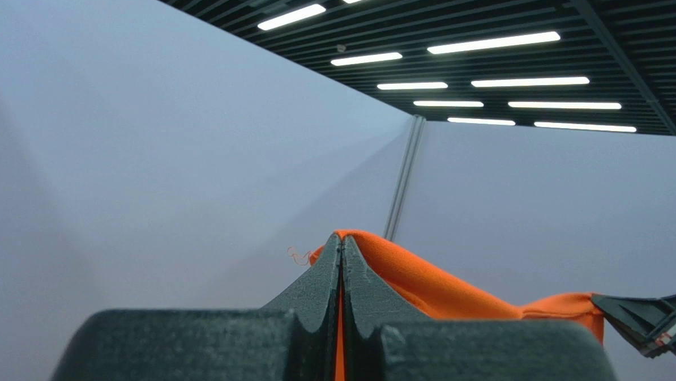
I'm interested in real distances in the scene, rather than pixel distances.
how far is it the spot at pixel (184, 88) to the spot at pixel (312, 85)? 0.340 m
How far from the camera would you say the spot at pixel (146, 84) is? 0.760 m
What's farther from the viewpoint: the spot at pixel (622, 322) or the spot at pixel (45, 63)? The spot at pixel (45, 63)
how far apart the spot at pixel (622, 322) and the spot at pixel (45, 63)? 1.016 m
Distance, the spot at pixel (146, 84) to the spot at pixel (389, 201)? 0.817 m
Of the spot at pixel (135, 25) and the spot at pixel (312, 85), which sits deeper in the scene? The spot at pixel (312, 85)
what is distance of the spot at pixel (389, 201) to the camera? 1.283 m
